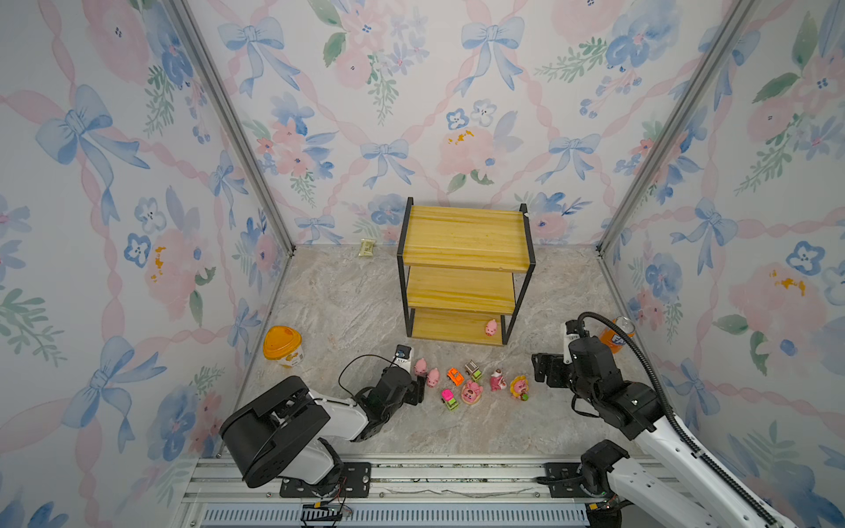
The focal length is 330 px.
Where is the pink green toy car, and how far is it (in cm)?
(447, 394), 85.5 cm
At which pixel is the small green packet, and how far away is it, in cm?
(366, 249), 119.9 cm
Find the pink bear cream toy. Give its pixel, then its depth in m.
(497, 380), 0.860 m
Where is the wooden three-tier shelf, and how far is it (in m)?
(464, 275), 0.918 m
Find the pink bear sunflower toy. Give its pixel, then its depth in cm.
(519, 386), 84.8 cm
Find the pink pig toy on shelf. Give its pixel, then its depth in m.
(491, 329), 0.971 m
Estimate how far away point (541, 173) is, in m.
1.032
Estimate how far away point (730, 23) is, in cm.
70.8
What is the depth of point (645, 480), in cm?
59.4
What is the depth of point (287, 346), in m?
0.852
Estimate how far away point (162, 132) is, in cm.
66.1
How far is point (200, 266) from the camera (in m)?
0.775
